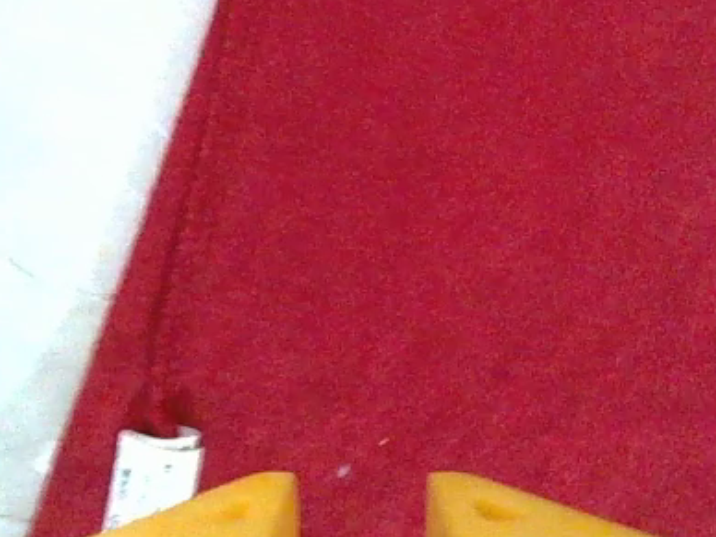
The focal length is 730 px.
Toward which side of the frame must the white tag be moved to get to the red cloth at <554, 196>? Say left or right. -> Right
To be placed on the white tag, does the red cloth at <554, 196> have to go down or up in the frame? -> Down
